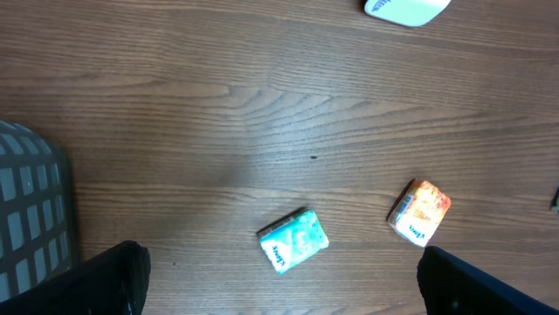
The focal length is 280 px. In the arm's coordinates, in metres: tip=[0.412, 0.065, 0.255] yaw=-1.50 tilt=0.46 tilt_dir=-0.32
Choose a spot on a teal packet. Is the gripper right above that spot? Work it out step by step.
Teal packet: pixel (293, 239)
Going straight down, the gripper lands at: (241, 177)
Offset right in the image ≈ 0.062 m
Offset up in the image ≈ -0.072 m
Image right, in the arm's axes = (cos(yaw), sin(yaw)) = (cos(-1.50), sin(-1.50)) = (0.071, -0.997)
Image up, in the arm's axes = (-sin(yaw), cos(yaw)) = (0.997, 0.071)
Move = offset right * image right + offset up * image up = 0.062 * (0.071, -0.997) + (-0.072) * (0.997, 0.071) = (-0.067, -0.067) m
Goal = tip + move = (0.412, 0.065) + (-0.067, -0.067) = (0.345, -0.002) m
Length of the move = sqrt((-0.067)^2 + (-0.067)^2) = 0.095 m
Lined up (within 0.02 m)? 0.095 >= 0.02, so no
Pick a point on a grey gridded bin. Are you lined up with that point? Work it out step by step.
Grey gridded bin: pixel (37, 222)
Going straight down, the gripper lands at: (241, 177)
Offset right in the image ≈ -0.172 m
Offset up in the image ≈ -0.027 m
Image right, in the arm's axes = (cos(yaw), sin(yaw)) = (cos(-1.50), sin(-1.50)) = (0.071, -0.997)
Image up, in the arm's axes = (-sin(yaw), cos(yaw)) = (0.997, 0.071)
Move = offset right * image right + offset up * image up = -0.172 * (0.071, -0.997) + (-0.027) * (0.997, 0.071) = (-0.039, 0.170) m
Goal = tip + move = (0.412, 0.065) + (-0.039, 0.170) = (0.373, 0.235) m
Length of the move = sqrt((-0.039)^2 + 0.170^2) = 0.174 m
Lined up (within 0.02 m)? 0.174 >= 0.02, so no
